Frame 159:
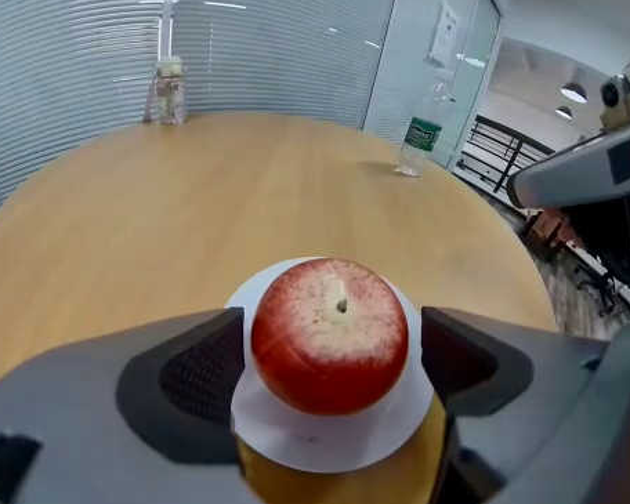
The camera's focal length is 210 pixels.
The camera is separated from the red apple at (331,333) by 6.4 cm.
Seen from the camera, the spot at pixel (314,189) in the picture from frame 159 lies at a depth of 28.7 cm.
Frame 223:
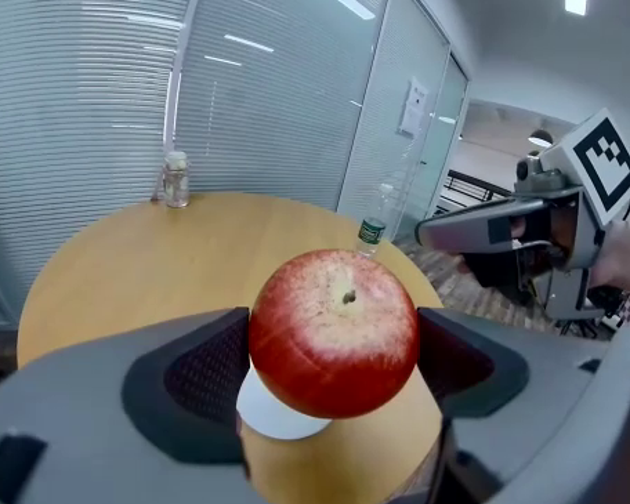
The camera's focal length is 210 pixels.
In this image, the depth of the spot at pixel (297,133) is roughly 101.6 cm.
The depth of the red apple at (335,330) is 6.4 cm.
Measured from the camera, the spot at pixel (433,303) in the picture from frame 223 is 47.0 cm away.
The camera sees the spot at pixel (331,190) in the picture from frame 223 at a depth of 140.1 cm.
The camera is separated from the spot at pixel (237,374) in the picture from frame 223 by 7.7 cm.
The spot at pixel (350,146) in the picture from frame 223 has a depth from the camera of 129.8 cm.
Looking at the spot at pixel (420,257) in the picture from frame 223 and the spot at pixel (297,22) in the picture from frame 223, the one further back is the spot at pixel (420,257) in the picture from frame 223.
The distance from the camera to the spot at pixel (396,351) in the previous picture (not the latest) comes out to 6.5 cm.
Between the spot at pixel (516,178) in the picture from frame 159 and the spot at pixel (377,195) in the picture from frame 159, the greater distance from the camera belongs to the spot at pixel (377,195) in the picture from frame 159.
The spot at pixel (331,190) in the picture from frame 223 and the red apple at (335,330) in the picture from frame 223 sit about 141.3 cm from each other.
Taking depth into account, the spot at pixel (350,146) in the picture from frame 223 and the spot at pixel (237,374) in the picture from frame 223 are 146.8 cm apart.
